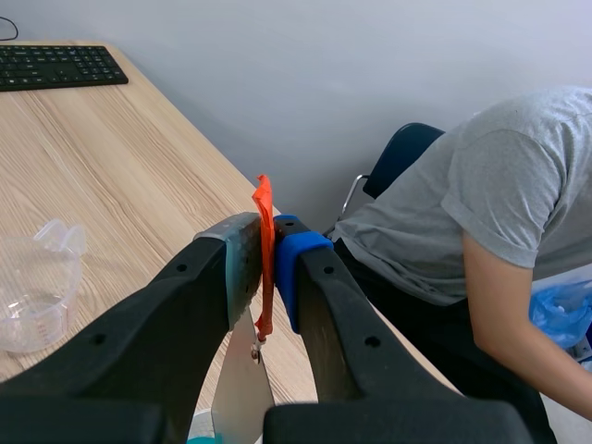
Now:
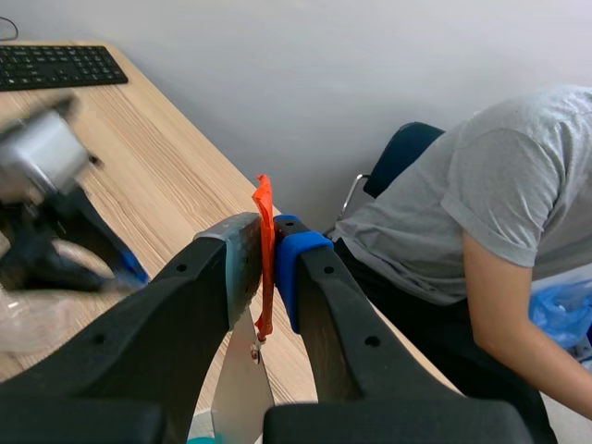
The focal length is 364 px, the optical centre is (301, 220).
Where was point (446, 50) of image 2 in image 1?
[446, 51]
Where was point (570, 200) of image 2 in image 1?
[570, 201]
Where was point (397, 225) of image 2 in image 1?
[397, 225]
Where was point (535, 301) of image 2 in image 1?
[534, 301]
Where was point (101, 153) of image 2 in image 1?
[101, 153]
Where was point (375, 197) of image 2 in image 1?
[374, 198]
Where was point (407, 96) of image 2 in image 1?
[407, 97]
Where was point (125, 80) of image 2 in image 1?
[125, 81]
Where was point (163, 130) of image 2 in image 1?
[163, 130]
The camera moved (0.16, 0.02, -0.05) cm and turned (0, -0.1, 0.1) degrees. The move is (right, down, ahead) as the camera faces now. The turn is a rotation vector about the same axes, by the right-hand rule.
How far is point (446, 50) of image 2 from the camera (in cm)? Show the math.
Match in image 1: (446, 51)
Lens distortion: small
Without the rotation = (446, 51) rotated by (0, 0.1, -0.1) degrees = (446, 51)
Disparity in y = 51 - 50 = 1 px, too small to triangulate
Estimated depth ≈ 82.7 cm
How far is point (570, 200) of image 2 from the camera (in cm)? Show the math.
Match in image 1: (570, 201)
Lens distortion: small
Without the rotation = (570, 201) rotated by (0, 0.1, -0.1) degrees = (571, 201)
Disparity in x = 571 - 570 = 1 px, too small to triangulate
Estimated depth ≈ 54.7 cm
